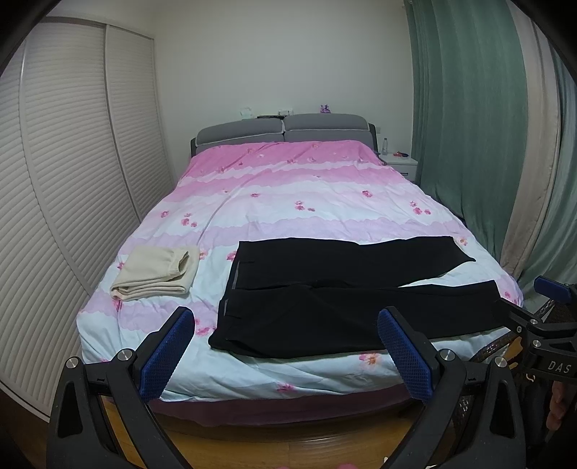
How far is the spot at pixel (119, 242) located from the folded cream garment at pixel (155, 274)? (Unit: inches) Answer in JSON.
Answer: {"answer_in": 45.7}
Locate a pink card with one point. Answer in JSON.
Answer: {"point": null}
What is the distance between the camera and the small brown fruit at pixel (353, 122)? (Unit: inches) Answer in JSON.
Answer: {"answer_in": null}
